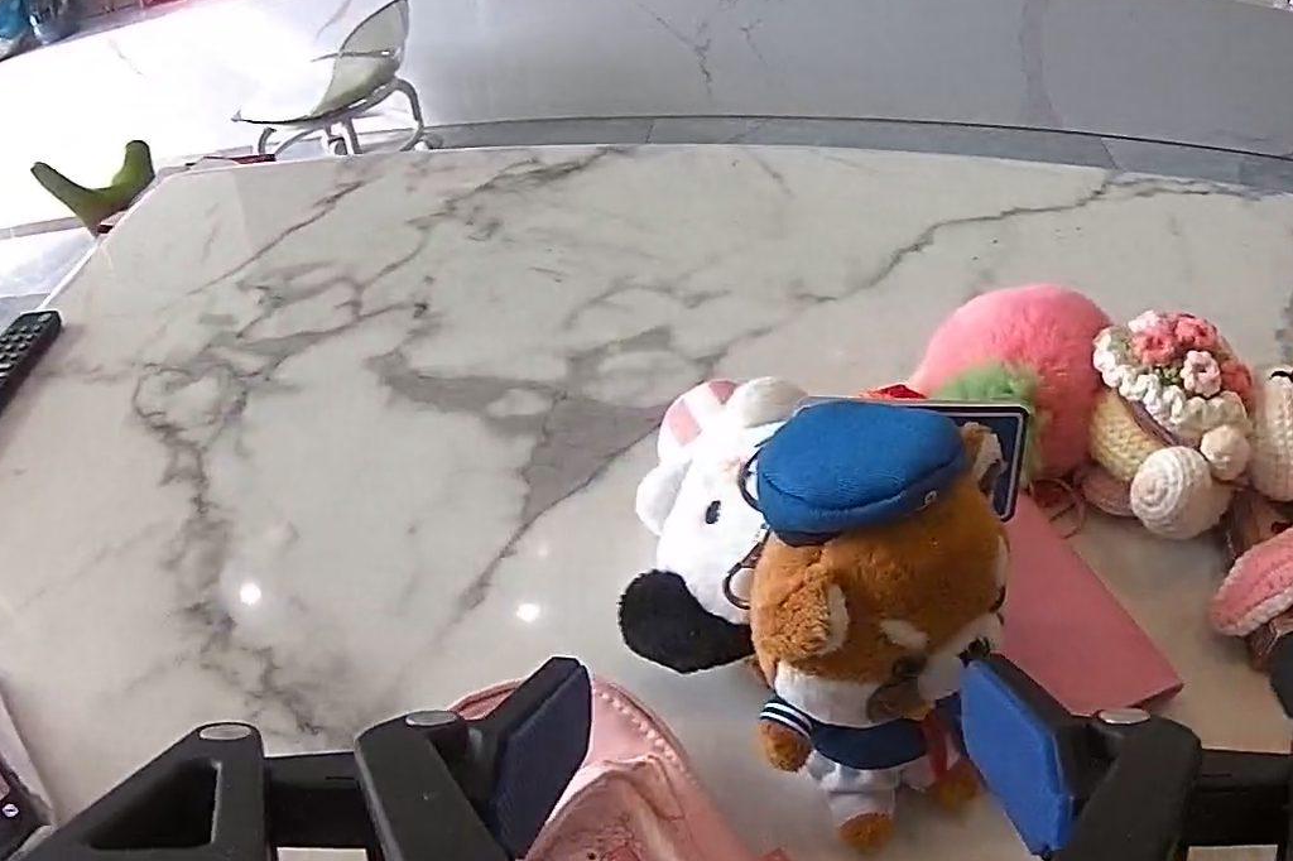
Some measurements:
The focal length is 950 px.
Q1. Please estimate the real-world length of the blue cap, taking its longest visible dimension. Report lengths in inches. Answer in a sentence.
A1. In real life, the blue cap is about 1.9 in long.

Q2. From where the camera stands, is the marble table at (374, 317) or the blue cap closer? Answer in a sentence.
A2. Comparing the marble table with the blue cap, the nearer to the camera is the blue cap.

